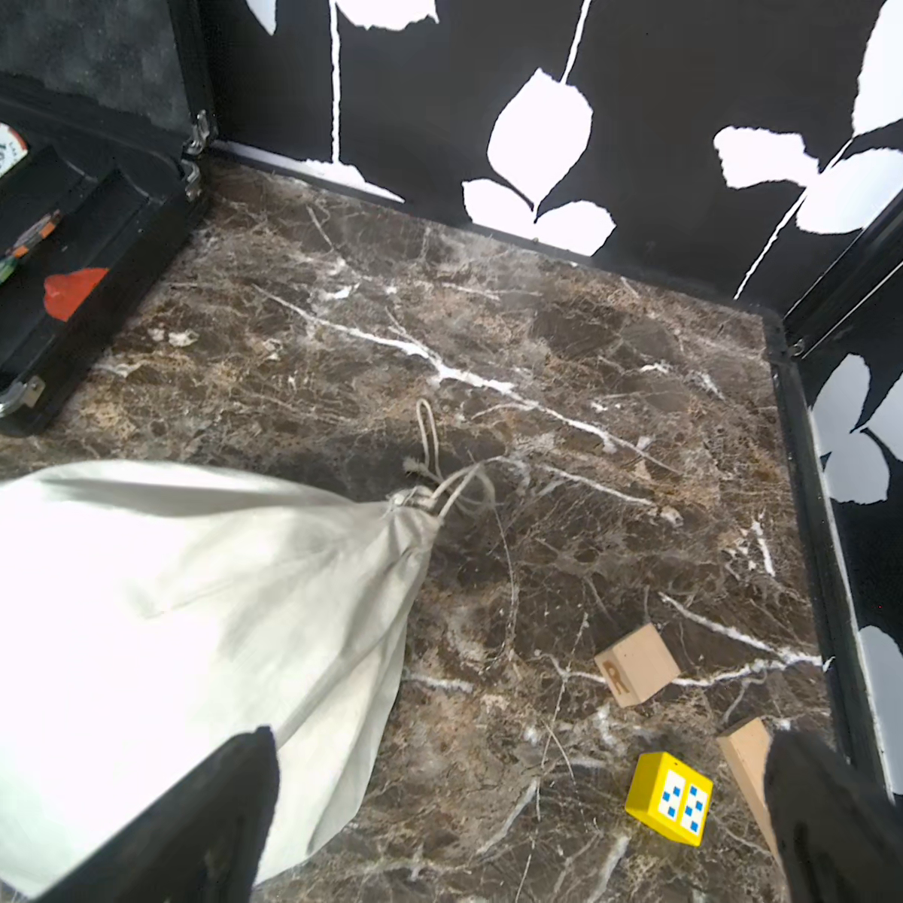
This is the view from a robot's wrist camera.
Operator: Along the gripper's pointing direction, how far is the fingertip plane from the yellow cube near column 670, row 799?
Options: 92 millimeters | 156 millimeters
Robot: 92 millimeters
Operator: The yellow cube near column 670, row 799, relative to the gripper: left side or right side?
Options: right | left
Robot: right
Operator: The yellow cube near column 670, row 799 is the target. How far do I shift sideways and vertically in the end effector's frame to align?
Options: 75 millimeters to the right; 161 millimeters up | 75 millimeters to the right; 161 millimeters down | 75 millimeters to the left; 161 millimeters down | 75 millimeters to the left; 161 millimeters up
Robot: 75 millimeters to the right; 161 millimeters down
